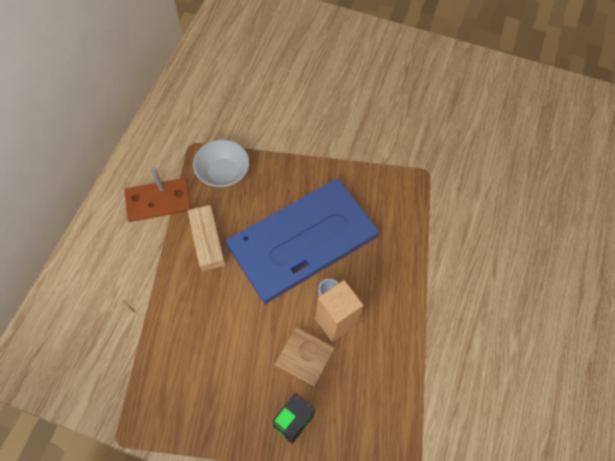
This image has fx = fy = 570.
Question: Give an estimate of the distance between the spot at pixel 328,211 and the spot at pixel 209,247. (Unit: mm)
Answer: 201

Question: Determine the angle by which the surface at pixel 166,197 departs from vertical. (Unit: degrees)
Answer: 90

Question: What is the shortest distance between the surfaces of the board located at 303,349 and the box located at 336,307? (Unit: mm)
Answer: 9

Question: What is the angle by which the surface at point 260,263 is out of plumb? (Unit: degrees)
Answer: 90

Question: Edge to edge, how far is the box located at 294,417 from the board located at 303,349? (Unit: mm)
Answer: 30

